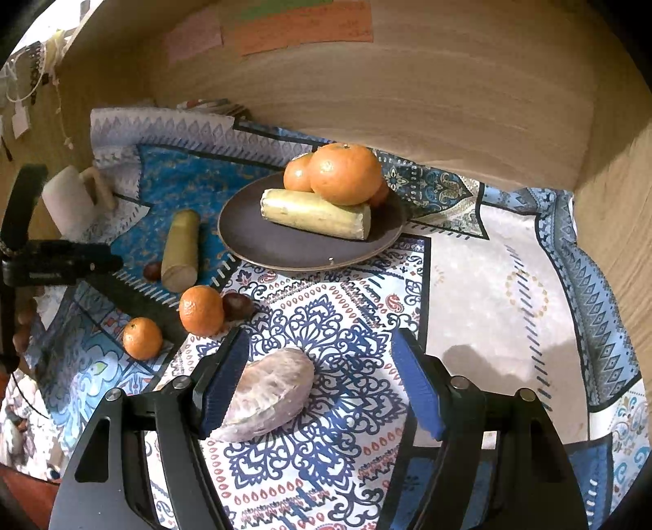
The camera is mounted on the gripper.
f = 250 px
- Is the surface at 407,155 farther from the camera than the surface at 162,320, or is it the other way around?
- The more distant is the surface at 407,155.
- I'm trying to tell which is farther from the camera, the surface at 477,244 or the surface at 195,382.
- My answer is the surface at 477,244.
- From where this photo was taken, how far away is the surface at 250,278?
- I'd say 21.6 cm.
